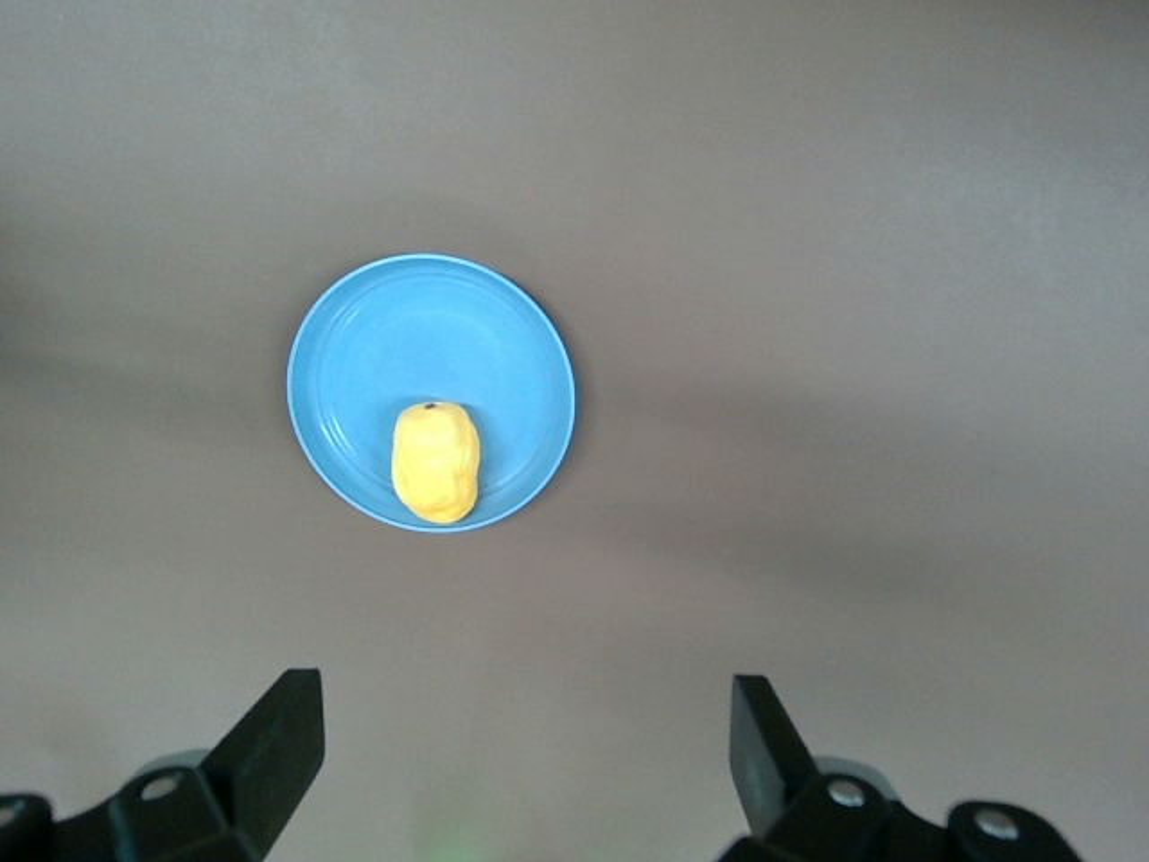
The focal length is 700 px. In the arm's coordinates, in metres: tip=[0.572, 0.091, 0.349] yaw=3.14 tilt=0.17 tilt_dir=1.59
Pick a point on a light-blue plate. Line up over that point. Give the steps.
Light-blue plate: at (408, 331)
Where the gripper would land: (556, 385)
Gap right in the image ~ -0.102 m
Gap up in the image ~ 0.038 m
Image right, in the arm's axes = (cos(yaw), sin(yaw)) = (cos(3.14), sin(3.14)) = (-1.000, 0.002)
Image up, in the arm's axes = (-sin(yaw), cos(yaw)) = (-0.002, -1.000)
Move = gap right * image right + gap up * image up = -0.102 * (-1.000, 0.002) + 0.038 * (-0.002, -1.000) = (0.102, -0.038) m
Goal = tip + move = (0.572, 0.091) + (0.102, -0.038) = (0.674, 0.053) m
Distance to move = sqrt(0.102**2 + (-0.038)**2) = 0.109 m
Lined up before moving (within 0.02 m)? 0.109 >= 0.02, so no
